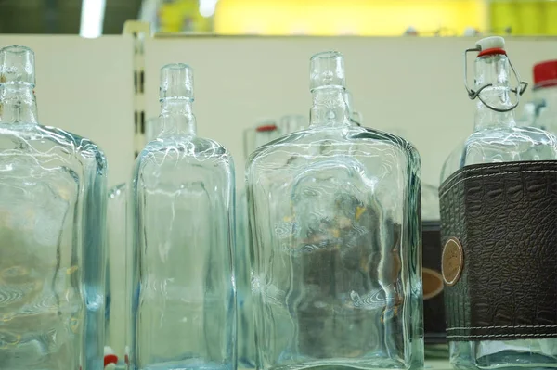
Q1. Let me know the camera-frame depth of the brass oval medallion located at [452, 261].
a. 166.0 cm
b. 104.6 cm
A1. b

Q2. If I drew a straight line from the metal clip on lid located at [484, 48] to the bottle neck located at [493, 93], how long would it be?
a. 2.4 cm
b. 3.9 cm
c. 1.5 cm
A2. b

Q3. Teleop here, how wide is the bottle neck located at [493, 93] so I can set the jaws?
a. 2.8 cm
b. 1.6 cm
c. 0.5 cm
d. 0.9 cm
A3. a

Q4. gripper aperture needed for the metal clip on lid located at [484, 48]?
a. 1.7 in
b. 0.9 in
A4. a

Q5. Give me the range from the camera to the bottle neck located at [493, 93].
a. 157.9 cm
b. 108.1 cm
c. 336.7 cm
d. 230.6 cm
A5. b

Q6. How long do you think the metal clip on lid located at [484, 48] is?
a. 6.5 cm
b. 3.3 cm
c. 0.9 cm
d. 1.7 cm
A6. a

